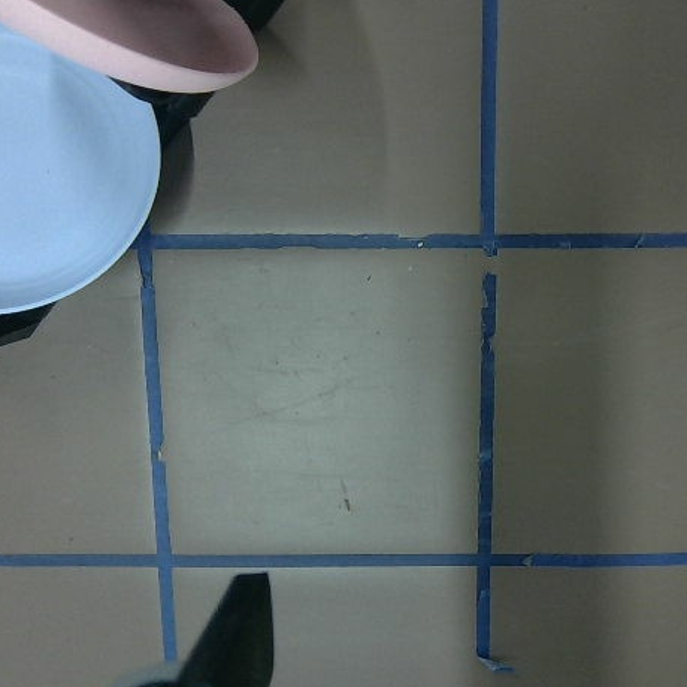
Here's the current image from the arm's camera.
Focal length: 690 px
how much distance between gripper fingers and the pink plate near (159, 33) 33.9 cm
